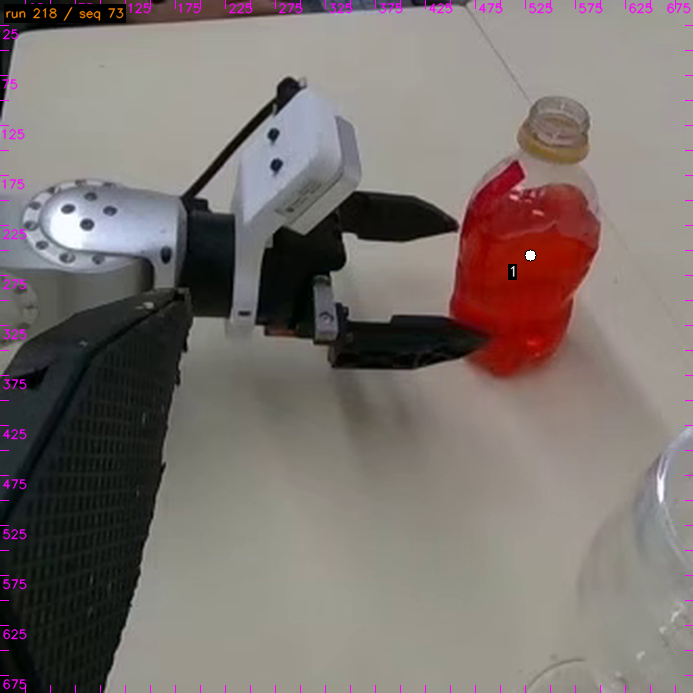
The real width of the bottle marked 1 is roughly 6cm.
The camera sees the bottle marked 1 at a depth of 39cm.
